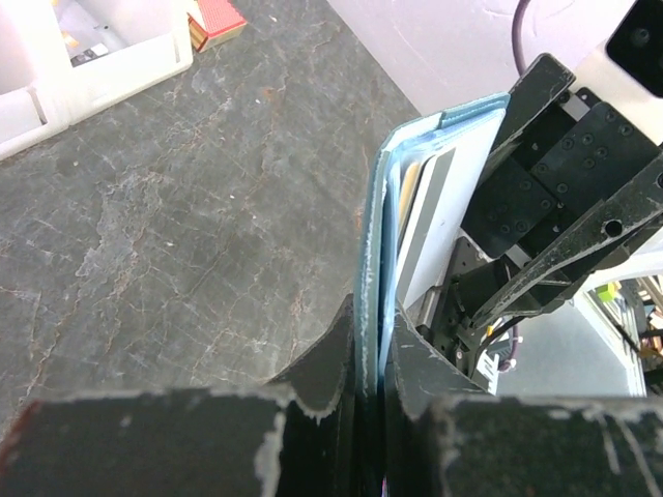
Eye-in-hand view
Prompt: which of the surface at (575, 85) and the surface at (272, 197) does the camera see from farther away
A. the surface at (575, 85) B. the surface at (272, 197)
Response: B

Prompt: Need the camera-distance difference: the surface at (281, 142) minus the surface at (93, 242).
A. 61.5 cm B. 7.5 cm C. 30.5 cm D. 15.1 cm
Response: D

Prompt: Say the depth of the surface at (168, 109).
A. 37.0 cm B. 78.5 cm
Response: A

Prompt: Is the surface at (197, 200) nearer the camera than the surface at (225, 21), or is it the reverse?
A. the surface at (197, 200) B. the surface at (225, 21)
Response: A

